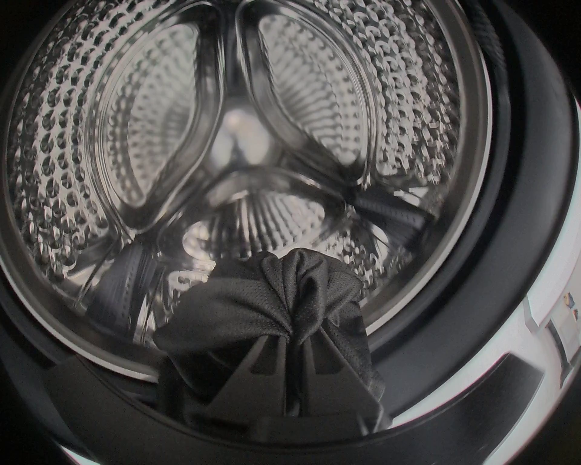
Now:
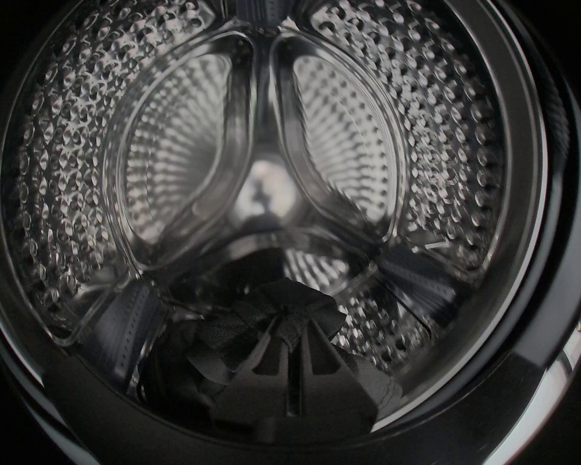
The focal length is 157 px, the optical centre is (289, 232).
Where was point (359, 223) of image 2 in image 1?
[334, 167]
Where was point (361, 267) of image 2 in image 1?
[339, 209]
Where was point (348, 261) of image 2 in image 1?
[325, 203]
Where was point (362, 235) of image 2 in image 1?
[338, 179]
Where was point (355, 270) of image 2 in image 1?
[333, 212]
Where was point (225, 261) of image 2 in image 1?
[211, 214]
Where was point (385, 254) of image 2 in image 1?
[360, 195]
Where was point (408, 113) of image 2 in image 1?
[374, 61]
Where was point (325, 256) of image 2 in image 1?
[302, 199]
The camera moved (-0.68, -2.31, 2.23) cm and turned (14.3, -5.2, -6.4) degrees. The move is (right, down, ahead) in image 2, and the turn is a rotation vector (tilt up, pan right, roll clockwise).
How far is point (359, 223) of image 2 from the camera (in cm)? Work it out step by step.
Match in image 1: (334, 167)
Lens distortion: small
Corrected for the turn = (334, 167) rotated by (-14.3, 5.2, 6.4) degrees = (351, 214)
Shift in y = 214 - 223 = -9 px, too small to triangulate
Estimated depth ≈ 25.4 cm
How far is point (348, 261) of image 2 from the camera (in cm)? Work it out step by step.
Match in image 1: (325, 203)
Lens distortion: small
Corrected for the turn = (325, 203) rotated by (-14.3, 5.2, 6.4) degrees = (341, 247)
Shift in y = 247 - 261 = -14 px
Pixels from centre = 247 - 232 = 15 px
Depth = (focal length · move down - pixels from centre · move ahead) / shift = (157 · (-2.31) - 15 · 2.23) / (-14) = (-362.67 - 33.45) / (-14) = -396.12 / (-14) = 28.3 cm
